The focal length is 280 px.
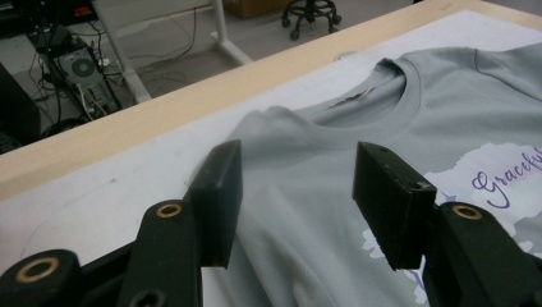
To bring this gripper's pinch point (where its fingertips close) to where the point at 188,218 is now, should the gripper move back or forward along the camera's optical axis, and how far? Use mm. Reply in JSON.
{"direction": "back", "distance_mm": 44}

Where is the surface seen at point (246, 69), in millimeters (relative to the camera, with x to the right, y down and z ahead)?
(-34, -112, 367)

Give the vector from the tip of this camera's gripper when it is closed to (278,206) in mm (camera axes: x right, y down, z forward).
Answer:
(-5, 30, 88)

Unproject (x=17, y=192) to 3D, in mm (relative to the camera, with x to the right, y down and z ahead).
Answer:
(-210, 31, 227)

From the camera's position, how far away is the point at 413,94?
0.946 ft

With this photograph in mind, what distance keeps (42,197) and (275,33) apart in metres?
1.908

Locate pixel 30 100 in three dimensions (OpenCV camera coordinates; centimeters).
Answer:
(-116.1, -26.0, 132.3)

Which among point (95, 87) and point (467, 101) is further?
point (95, 87)

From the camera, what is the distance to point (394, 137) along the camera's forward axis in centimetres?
24.6

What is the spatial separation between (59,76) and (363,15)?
6.421ft

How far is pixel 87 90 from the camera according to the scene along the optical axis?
1235mm

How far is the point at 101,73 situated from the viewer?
125.7 centimetres

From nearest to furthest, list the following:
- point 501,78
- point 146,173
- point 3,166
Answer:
1. point 146,173
2. point 3,166
3. point 501,78

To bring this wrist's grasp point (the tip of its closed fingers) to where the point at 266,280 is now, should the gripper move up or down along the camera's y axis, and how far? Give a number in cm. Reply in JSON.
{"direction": "down", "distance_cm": 6.7}

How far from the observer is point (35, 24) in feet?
6.085

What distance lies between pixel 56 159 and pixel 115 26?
1.432 meters

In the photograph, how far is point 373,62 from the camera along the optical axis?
33.5cm

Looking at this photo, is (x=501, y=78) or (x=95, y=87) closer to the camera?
(x=501, y=78)

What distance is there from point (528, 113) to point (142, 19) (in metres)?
1.630

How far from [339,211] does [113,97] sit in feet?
4.678

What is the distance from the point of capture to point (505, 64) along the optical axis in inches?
12.72

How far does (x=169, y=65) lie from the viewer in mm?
1655

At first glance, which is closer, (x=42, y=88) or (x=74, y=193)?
(x=74, y=193)

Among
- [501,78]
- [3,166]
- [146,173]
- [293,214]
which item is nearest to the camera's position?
[293,214]

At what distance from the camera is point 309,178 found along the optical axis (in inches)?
8.59

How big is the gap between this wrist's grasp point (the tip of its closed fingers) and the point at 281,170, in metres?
0.111

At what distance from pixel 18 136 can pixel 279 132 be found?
134.3 cm
